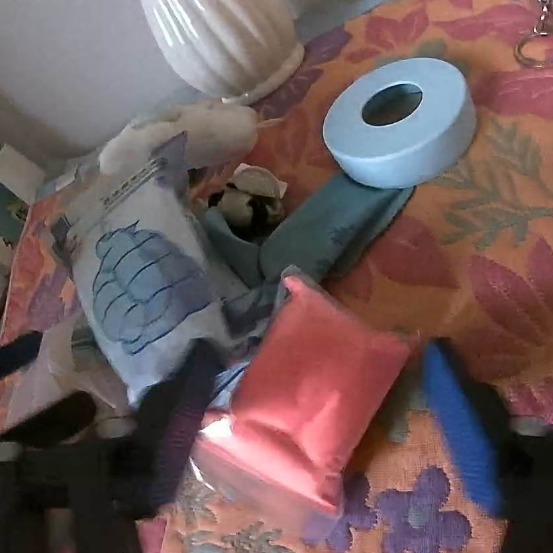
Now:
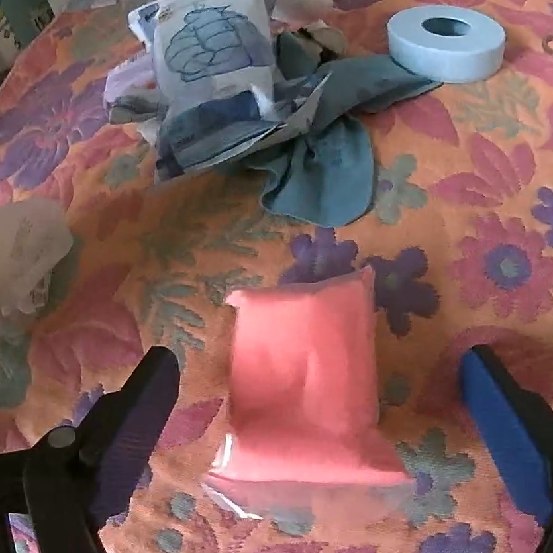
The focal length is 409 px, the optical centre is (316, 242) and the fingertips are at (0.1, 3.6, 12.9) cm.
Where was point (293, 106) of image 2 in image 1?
[254, 340]
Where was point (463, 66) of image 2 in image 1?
[432, 154]
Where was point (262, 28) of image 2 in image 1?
[185, 243]
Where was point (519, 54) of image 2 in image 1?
[493, 88]
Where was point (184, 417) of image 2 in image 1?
out of view
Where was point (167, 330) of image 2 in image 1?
out of view
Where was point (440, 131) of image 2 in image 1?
[430, 272]
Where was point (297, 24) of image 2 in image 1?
[222, 173]
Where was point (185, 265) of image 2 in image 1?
[208, 522]
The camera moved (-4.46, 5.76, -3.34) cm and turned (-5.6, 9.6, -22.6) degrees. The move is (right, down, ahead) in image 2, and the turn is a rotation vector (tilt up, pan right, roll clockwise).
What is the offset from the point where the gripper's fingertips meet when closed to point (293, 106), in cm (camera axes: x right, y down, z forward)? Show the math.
Same point in image 1: (254, 340)
Lens distortion: small
Corrected for the turn = (254, 340) rotated by (5.6, -9.6, 22.6) degrees = (158, 257)
Disparity in y = 257 - 106 = 151 px
Pixels from centre = 257 - 242 = 15 px
Depth = (focal length × move down - pixels from centre × move ahead) / disparity = (409 × 5.76 - 15 × (-3.34)) / 151 = (2355.84 - (-50.1)) / 151 = 2405.94 / 151 = 15.9 cm
Right of the camera ≈ -0.9 cm
Down from the camera ≈ -5.6 cm
Offset = (right, down, depth) - fingertips = (-0.9, -5.6, 15.9) - (0.1, 3.6, 12.9) = (-1.0, -9.2, 3.0) cm
Would closing now pinch that exact spot? no
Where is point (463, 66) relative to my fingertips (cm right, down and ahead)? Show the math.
Same point in image 1: (432, 154)
Lens distortion: too large to triangulate
Depth by eye ≈ 18.6 cm
Right of the camera ≈ 7.5 cm
Down from the camera ≈ -9.0 cm
Offset = (right, down, depth) - fingertips = (7.5, -9.0, 18.6) - (0.1, 3.6, 12.9) = (7.4, -12.6, 5.7) cm
Would closing now pinch that exact spot? no
